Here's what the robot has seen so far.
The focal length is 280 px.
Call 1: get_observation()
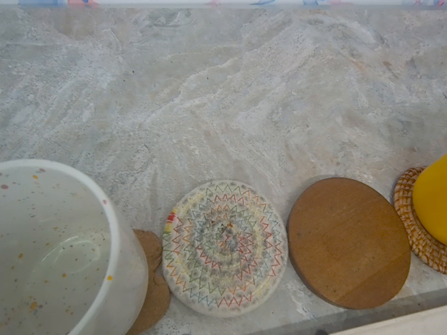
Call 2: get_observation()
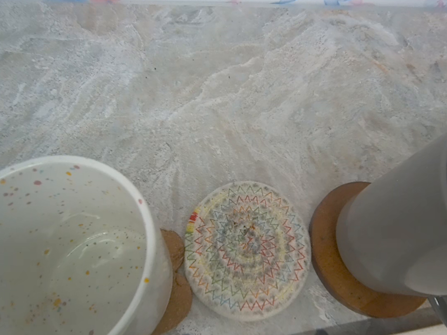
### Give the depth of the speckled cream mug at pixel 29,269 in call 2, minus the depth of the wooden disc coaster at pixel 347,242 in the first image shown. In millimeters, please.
-68 mm

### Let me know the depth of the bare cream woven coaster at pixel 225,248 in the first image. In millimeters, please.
228 mm

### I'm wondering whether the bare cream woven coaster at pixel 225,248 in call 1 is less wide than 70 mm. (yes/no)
no

